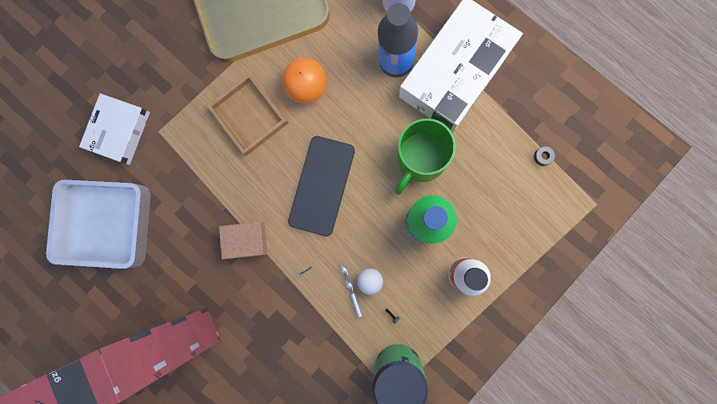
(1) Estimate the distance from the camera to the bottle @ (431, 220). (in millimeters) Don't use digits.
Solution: five hundred ninety-eight millimetres
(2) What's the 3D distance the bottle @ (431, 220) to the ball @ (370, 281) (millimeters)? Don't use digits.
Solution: one hundred sixty-four millimetres
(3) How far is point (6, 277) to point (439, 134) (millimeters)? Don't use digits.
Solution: seven hundred forty-four millimetres
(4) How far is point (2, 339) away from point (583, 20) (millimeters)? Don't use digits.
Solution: one thousand six hundred seventy-nine millimetres
